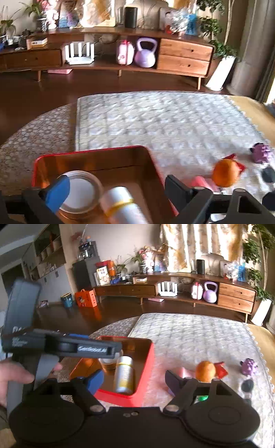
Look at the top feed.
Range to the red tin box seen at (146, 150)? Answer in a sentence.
The red tin box seen at (146, 150) has a depth from the camera of 296 millimeters.
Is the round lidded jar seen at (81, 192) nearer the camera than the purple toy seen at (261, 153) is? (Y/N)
Y.
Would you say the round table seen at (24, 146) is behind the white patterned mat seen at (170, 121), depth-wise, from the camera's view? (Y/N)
N.
